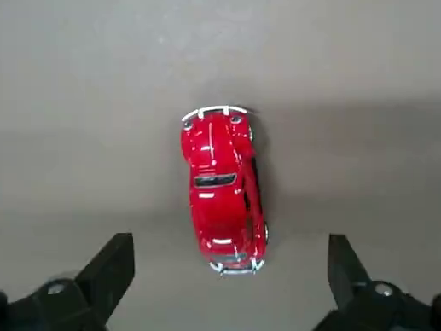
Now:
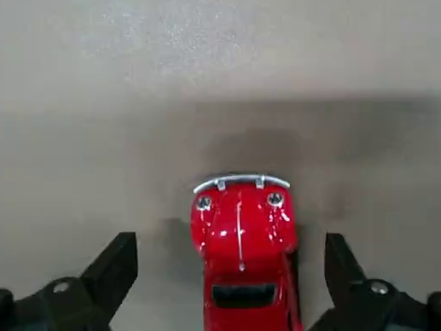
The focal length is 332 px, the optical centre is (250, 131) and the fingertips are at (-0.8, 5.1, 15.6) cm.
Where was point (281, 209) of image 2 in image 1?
[240, 126]
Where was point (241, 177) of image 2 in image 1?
[215, 108]
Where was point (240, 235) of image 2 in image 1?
[212, 145]
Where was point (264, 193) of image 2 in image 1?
[229, 117]
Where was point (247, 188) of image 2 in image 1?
[218, 115]
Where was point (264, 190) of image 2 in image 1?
[229, 116]
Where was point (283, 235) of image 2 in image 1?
[242, 142]
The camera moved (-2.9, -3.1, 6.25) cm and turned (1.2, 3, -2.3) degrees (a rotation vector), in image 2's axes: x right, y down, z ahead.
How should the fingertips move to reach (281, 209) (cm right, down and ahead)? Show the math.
Same point in image 1: (240, 126)
Lens distortion: small
Corrected for the turn = (240, 126) rotated by (-1.2, -3, 2.3) degrees = (223, 132)
Shift in y = 132 - 209 = -77 px
Pixels from centre = 132 - 131 = 1 px
Depth = (focal length × move down - pixels from centre × move ahead) / shift = (332 × (-3.1) - 1 × 6.25) / (-77) = (-1029.2 - 6.25) / (-77) = -1035.45 / (-77) = 13.4 cm
Right of the camera = (x - centre x) × depth / focal length = (281 - 250) × 13.4 / 332 = 1.3 cm
Down from the camera = (y - centre y) × depth / focal length = (209 - 131) × 13.4 / 332 = 3.1 cm
Offset = (right, down, depth) - fingertips = (1.3, 3.1, 13.4) - (-0.8, 5.1, 15.6) = (2.1, -2.0, -2.2) cm
Between the fingers? no
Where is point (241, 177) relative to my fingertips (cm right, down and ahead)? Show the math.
Same point in image 1: (215, 108)
Lens distortion: small
Corrected for the turn = (215, 108) rotated by (-1.2, -3, 2.3) degrees = (198, 113)
Shift in y = 113 - 177 = -64 px
Pixels from centre = 113 - 131 = -18 px
Depth = (focal length × move down - pixels from centre × move ahead) / shift = (332 × (-3.1) - (-18) × 6.25) / (-64) = (-1029.2 - (-112.5)) / (-64) = -916.7 / (-64) = 14.3 cm
Right of the camera = (x - centre x) × depth / focal length = (241 - 250) × 14.3 / 332 = -0.4 cm
Down from the camera = (y - centre y) × depth / focal length = (177 - 131) × 14.3 / 332 = 2.0 cm
Offset = (right, down, depth) - fingertips = (-0.4, 2.0, 14.3) - (-0.8, 5.1, 15.6) = (0.4, -3.1, -1.3) cm
Between the fingers? no
